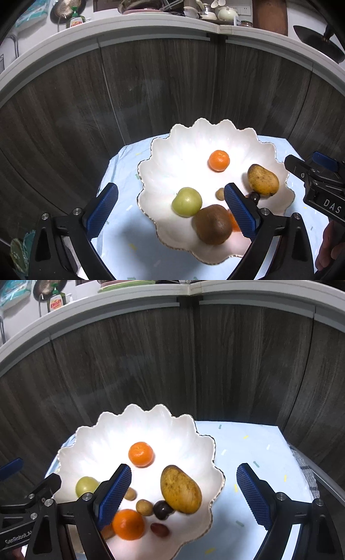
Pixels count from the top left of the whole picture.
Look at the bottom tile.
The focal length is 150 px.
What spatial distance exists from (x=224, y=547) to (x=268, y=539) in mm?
168

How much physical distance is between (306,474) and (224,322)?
16.34 inches

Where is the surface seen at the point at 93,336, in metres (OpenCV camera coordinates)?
(-0.215, -0.224, 0.321)

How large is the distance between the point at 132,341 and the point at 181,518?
43.9 centimetres

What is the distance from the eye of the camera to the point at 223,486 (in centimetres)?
15.9

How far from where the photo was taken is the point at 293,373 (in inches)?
9.11

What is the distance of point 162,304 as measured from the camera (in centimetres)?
35.9

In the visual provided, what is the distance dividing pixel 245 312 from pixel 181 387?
0.36 meters

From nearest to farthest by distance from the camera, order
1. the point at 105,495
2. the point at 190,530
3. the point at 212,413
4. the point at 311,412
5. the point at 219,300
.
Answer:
the point at 105,495
the point at 190,530
the point at 311,412
the point at 219,300
the point at 212,413

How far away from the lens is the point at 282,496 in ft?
0.20

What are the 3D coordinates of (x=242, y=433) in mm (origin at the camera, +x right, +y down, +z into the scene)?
(150, 29, 300)

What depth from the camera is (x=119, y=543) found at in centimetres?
15.2

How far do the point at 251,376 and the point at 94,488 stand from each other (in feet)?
1.38

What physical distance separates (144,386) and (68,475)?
0.36 meters

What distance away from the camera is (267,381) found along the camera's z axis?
30.8 cm

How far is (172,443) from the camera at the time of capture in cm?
27.5

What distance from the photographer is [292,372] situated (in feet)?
0.77

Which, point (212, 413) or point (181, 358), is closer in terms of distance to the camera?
point (181, 358)

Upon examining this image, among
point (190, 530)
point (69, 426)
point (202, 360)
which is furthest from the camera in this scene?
point (202, 360)

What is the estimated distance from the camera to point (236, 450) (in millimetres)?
270

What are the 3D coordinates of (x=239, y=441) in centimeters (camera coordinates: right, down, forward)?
(13.5, 4.5, 28.4)

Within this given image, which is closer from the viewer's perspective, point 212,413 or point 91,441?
point 91,441

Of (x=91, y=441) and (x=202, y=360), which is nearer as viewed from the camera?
(x=91, y=441)
